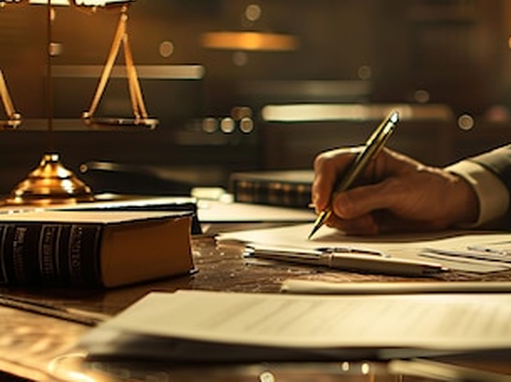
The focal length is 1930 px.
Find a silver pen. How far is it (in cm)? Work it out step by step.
Location: (350, 262)
Edge pixels: (247, 252), (446, 270)
Apparent span = sqrt((446 - 247)^2 + (270 - 252)^2) = 200 px
True span ≈ 13.1 cm
Depth = focal length * true span / apparent span = 1930 * 13.1 / 200 = 126.4 cm
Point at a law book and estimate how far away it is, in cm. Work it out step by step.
Location: (273, 186)
Edge pixels: (230, 186), (310, 188)
Apparent span = sqrt((310 - 230)^2 + (188 - 186)^2) = 80 px
True span ≈ 7.5 cm
Depth = focal length * true span / apparent span = 1930 * 7.5 / 80 = 180.9 cm
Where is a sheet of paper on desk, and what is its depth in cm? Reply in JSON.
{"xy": [372, 325], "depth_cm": 100.0}
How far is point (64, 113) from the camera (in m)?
2.602
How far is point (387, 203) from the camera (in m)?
1.492
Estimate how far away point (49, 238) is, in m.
1.192
